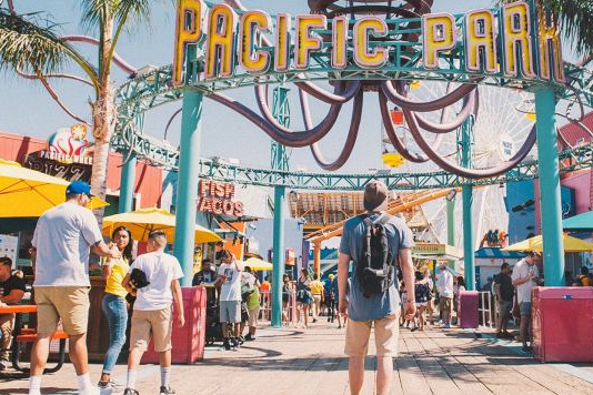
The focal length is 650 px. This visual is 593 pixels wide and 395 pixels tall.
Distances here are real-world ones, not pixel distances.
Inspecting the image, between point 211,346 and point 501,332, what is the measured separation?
254 inches

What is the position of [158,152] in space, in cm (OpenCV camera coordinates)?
(-413, -138, 1994)

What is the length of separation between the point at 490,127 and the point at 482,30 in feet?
99.0

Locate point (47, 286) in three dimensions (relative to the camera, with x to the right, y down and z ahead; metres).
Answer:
(-2.26, 0.80, 6.22)

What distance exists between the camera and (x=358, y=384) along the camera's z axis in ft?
16.4

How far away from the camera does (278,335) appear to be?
1711 cm

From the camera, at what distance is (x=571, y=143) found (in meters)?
25.5

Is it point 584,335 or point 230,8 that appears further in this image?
point 230,8

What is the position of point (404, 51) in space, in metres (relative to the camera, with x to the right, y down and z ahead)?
(2.21, -2.99, 12.94)

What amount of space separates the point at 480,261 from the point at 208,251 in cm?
1417

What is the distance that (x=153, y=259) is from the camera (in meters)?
6.74

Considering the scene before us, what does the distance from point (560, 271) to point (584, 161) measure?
8458mm

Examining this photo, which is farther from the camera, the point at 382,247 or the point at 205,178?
the point at 205,178

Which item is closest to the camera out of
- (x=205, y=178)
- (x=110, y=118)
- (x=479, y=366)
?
(x=479, y=366)

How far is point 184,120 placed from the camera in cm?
1267

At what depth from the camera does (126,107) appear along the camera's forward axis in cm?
1524

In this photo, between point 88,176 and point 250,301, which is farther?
point 88,176

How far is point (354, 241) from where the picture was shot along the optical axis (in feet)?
16.5

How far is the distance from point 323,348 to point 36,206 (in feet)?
18.9

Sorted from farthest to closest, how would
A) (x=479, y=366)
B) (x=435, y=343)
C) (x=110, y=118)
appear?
(x=435, y=343) > (x=110, y=118) > (x=479, y=366)

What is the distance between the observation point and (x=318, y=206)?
48414 millimetres

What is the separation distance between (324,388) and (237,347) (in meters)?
6.20

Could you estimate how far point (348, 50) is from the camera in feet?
41.2
